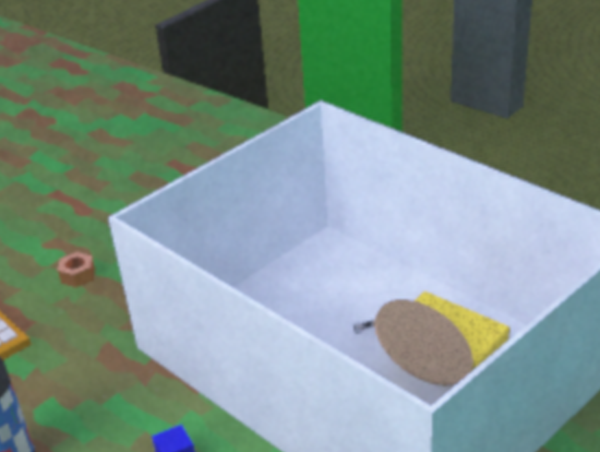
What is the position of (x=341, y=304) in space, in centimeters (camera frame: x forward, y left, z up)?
(108.0, -4.6, -8.7)

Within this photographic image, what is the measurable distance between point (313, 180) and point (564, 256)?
32.4cm

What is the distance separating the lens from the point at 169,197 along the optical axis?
3.260 ft

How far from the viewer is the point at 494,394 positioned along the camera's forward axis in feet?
2.543

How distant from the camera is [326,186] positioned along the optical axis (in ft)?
3.853

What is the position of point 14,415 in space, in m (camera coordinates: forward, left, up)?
(0.866, 0.259, -0.172)

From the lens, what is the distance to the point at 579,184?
9.066 feet

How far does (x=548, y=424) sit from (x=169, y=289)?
375 millimetres

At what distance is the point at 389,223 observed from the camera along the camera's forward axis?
1121 millimetres

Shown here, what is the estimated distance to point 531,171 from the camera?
2.836 m

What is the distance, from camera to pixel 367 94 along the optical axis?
246.7cm

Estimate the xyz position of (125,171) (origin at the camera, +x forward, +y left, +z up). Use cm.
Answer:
(135.5, 24.2, 7.6)

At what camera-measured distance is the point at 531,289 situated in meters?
1.005

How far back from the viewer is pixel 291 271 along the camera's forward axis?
3.726 feet
